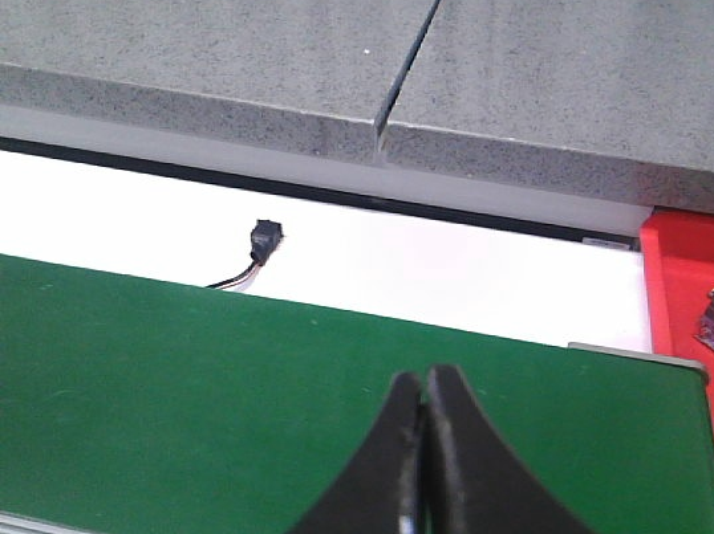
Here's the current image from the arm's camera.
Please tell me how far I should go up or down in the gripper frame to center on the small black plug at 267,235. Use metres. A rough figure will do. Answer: down: 0.10 metres
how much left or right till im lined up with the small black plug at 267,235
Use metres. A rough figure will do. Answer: left: 0.13 metres
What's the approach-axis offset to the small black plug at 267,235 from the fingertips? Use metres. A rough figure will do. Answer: 0.39 metres
